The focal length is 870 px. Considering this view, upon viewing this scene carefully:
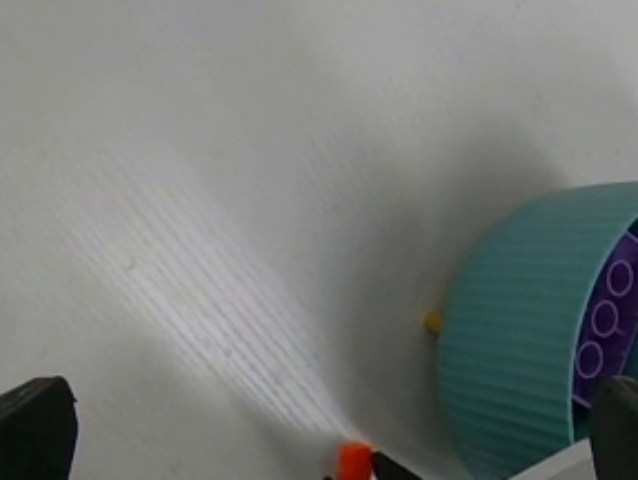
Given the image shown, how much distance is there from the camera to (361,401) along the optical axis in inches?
13.79

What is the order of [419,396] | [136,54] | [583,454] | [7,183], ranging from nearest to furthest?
[583,454] → [7,183] → [136,54] → [419,396]

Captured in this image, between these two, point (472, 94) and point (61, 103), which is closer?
point (61, 103)

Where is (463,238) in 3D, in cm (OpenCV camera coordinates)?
(6.3, 0.0, 37.6)

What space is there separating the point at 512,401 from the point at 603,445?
0.17 metres

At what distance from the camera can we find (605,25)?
1.370ft

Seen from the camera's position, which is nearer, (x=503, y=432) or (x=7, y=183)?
(x=7, y=183)

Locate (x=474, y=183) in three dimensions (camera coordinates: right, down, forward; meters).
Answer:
(0.068, -0.024, 0.379)

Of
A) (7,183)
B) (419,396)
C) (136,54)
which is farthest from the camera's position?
(419,396)

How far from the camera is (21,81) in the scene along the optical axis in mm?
288

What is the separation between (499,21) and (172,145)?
0.531ft

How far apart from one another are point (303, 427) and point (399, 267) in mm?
77

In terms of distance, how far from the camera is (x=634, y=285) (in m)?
0.31

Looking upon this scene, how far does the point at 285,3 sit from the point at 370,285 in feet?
0.37

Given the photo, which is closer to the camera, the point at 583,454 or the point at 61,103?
the point at 583,454

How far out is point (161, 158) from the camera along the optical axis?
31.0cm

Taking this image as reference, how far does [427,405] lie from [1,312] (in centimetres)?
17.7

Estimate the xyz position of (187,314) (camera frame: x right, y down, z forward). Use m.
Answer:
(-0.047, 0.027, 0.315)

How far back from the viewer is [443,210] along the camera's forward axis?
0.37 meters

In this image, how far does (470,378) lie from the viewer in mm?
324

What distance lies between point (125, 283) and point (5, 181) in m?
0.05

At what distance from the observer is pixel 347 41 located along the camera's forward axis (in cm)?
34.8

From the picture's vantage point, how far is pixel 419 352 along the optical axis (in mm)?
364
